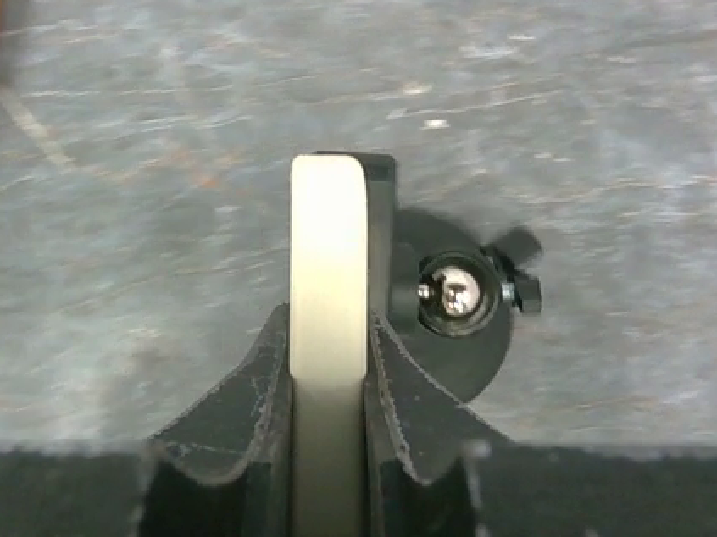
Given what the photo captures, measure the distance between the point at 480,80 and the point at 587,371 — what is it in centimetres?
17.6

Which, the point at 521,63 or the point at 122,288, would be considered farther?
the point at 521,63

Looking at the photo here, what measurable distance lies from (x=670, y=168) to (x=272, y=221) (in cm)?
23.2

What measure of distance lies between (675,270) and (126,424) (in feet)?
1.024

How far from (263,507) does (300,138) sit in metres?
0.324

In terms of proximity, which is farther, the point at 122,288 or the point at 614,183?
the point at 614,183

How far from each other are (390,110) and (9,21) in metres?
0.231

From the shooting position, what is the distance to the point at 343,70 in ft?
1.251

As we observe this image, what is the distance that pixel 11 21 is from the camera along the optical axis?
1.227ft

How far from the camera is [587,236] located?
376 millimetres

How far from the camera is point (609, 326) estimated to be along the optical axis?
37.0 cm

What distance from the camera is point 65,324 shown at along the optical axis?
1.161 feet

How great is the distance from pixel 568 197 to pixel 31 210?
30.2 cm

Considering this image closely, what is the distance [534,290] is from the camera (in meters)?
0.353

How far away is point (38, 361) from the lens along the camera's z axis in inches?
13.80

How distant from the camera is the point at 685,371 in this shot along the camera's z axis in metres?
0.369

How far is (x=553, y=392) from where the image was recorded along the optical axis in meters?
0.364

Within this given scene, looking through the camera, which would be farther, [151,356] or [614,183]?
[614,183]

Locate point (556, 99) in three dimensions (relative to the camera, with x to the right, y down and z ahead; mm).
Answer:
(116, -100, 386)

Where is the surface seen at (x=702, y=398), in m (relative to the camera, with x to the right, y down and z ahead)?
(0.187, 0.071, 0.368)

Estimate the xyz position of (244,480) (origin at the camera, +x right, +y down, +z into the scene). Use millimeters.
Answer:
(-11, 19, 62)
